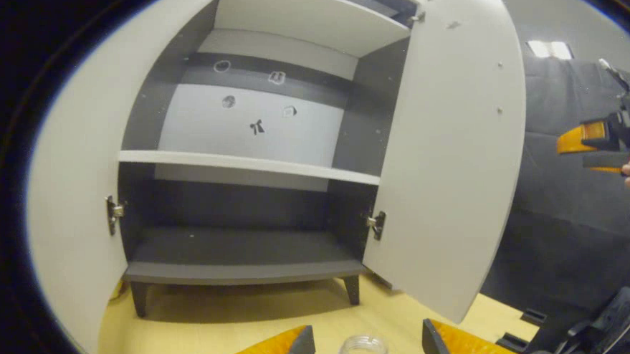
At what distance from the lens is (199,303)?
38.8 cm

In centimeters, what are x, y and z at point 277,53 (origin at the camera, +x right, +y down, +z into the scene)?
(-12.8, -41.3, 57.7)

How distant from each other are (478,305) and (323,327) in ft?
1.48

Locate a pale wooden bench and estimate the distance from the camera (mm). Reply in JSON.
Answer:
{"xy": [203, 322], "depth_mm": 329}

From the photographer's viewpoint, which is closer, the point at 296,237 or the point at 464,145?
the point at 464,145

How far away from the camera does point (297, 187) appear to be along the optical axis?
2.081ft

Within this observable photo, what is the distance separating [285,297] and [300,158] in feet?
1.39

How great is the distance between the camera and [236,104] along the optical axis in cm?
56.9

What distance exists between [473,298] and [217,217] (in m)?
0.60

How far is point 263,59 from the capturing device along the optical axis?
56.7cm

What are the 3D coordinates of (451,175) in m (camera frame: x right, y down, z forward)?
(0.198, -0.008, 0.294)

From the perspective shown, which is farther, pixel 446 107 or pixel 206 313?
pixel 206 313

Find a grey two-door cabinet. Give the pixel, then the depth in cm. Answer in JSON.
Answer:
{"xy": [246, 237], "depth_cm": 51.9}

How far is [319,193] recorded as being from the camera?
65.9cm

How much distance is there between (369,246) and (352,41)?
25.22 inches

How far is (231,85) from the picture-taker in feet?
1.81

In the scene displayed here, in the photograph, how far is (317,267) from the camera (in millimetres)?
411

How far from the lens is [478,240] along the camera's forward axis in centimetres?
23.3
